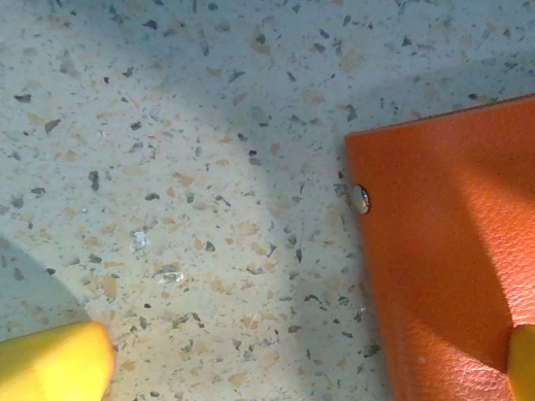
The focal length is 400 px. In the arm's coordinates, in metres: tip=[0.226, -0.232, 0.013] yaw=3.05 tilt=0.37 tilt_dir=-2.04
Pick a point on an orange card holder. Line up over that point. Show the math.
Orange card holder: pixel (485, 263)
Spot straight below the gripper: (301, 336)
Error right in the image ≈ 0.037 m
Error up in the image ≈ 0.021 m
Image right, in the arm's axes = (cos(yaw), sin(yaw)) = (cos(3.05), sin(3.05)) = (-0.996, 0.091)
Image up, in the arm's axes = (-sin(yaw), cos(yaw)) = (-0.091, -0.996)
Move = error right * image right + error up * image up = 0.037 * (-0.996, 0.091) + 0.021 * (-0.091, -0.996) = (-0.039, -0.018) m
Goal = tip + move = (0.226, -0.232) + (-0.039, -0.018) = (0.187, -0.250) m
Distance to move = sqrt((-0.039)^2 + (-0.018)^2) = 0.043 m
Lined up already (within 0.02 m)? 0.043 >= 0.02, so no
